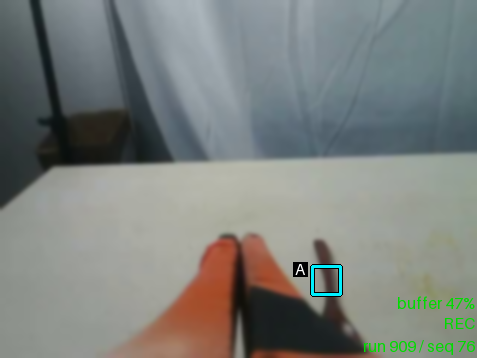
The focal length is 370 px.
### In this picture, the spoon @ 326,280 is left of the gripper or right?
right

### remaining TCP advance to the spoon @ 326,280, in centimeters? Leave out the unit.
23.0

